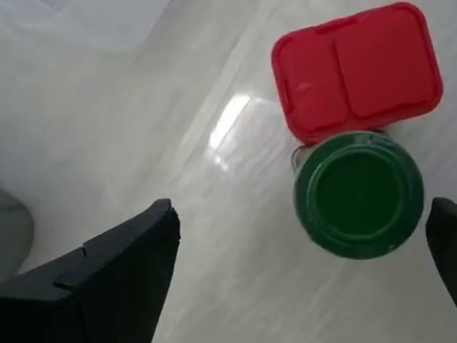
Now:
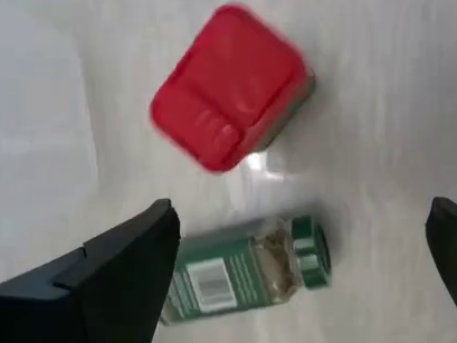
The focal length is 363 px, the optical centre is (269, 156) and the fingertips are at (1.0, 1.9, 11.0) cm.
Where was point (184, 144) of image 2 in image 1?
[289, 89]
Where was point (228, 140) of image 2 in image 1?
[333, 114]
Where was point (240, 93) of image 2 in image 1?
[372, 84]
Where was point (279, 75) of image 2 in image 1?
[415, 95]
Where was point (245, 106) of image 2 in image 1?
[368, 97]
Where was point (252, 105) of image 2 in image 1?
[374, 101]
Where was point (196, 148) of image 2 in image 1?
[295, 99]
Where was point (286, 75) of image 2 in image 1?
[419, 99]
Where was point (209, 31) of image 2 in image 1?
[380, 15]
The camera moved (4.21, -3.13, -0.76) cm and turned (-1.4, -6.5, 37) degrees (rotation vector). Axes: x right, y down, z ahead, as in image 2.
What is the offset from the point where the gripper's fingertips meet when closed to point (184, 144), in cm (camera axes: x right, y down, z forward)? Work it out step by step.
In image 1: (289, 89)
Lens distortion: small
With the camera's turn undone = (289, 89) rotated by (1.4, 6.5, -37) degrees = (280, 69)
Disparity in x = 280 - 184 = 96 px
Pixels from centre = 280 - 269 = 11 px
Depth = (focal length * move right - pixels from centre * move ahead) / disparity = (363 * 4.21 - 11 * (-0.76)) / 96 = (1528.23 - (-8.36)) / 96 = 1536.59 / 96 = 16.0 cm
Right of the camera = (x - centre x) * depth / focal length = (184 - 269) * 16.0 / 363 = -3.7 cm
Down from the camera = (y - centre y) * depth / focal length = (144 - 156) * 16.0 / 363 = -0.5 cm
Offset = (right, down, depth) - fingertips = (-3.7, -0.5, 16.0) - (1.0, 1.9, 11.0) = (-4.7, -2.4, 5.0) cm
Would the fingertips close on that exact spot? no
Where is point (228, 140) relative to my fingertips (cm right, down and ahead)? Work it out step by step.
In image 1: (333, 114)
Lens distortion: small
With the camera's turn undone = (333, 114) rotated by (1.4, 6.5, -37) degrees = (332, 61)
Disparity in x = 332 - 228 = 104 px
Pixels from centre = 332 - 269 = 63 px
Depth = (focal length * move right - pixels from centre * move ahead) / disparity = (363 * 4.21 - 63 * (-0.76)) / 104 = (1528.23 - (-47.88)) / 104 = 1576.11 / 104 = 15.2 cm
Right of the camera = (x - centre x) * depth / focal length = (228 - 269) * 15.2 / 363 = -1.7 cm
Down from the camera = (y - centre y) * depth / focal length = (140 - 156) * 15.2 / 363 = -0.7 cm
Offset = (right, down, depth) - fingertips = (-1.7, -0.7, 15.2) - (1.0, 1.9, 11.0) = (-2.7, -2.6, 4.2) cm
Would the fingertips close on that exact spot? no
